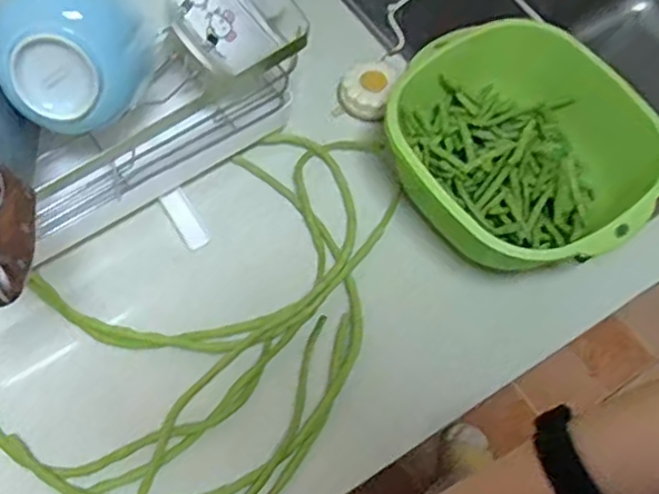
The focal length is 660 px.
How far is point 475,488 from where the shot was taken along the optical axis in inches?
15.94

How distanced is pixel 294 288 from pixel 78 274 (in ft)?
0.67

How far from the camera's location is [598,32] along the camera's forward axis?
1.13 metres

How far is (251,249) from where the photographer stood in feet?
2.10

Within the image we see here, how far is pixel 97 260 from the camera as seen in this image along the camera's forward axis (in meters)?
0.61

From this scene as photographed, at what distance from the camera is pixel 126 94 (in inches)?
21.27

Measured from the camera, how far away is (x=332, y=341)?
59.5cm

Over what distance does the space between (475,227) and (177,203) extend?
27.3 centimetres

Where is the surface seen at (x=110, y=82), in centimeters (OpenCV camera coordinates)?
(-17.4, -12.5, 52.1)

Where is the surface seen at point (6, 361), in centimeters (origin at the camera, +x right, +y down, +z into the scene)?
(-29.0, 10.2, 54.9)

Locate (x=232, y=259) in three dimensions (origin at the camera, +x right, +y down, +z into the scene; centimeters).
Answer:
(-9.8, 1.5, 63.7)

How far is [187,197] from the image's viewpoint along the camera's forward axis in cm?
63.7

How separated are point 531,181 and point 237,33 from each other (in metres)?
0.29

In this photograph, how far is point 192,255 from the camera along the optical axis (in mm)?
631

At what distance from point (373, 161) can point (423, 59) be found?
102 mm

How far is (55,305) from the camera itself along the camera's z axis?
22.71 inches

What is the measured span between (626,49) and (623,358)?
60.3 centimetres
